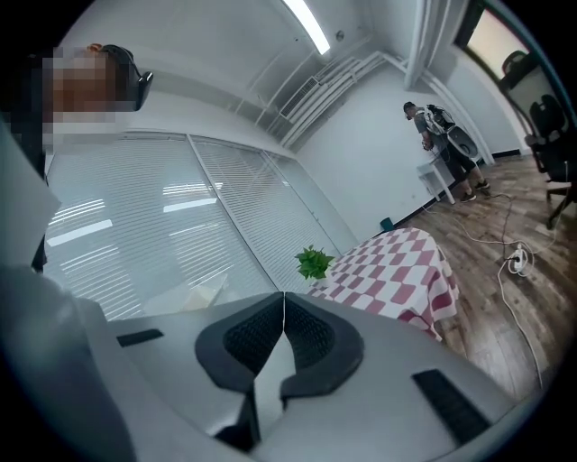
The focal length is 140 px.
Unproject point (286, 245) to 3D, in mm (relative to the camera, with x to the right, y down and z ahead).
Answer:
(-11, 150, 1077)

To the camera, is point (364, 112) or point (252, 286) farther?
point (364, 112)

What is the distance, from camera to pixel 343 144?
2354mm

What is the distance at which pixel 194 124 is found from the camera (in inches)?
43.21

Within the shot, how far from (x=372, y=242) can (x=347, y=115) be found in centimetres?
274.0

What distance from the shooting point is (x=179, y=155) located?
0.805 meters

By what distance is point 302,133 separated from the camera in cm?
268.8

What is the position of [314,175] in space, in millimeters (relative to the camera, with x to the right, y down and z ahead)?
(566, -1099, 2770)

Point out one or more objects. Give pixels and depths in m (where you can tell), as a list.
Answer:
- table (392, 271): 0.465 m
- person (442, 144)

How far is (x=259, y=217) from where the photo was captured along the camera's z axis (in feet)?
3.443

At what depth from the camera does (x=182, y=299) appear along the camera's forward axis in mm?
447

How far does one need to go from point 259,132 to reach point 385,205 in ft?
8.996

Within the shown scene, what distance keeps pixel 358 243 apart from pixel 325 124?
2.550 meters

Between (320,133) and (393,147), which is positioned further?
(320,133)

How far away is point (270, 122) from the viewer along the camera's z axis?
2.448 metres

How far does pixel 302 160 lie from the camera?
282.1cm

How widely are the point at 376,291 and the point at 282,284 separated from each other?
1.824 feet
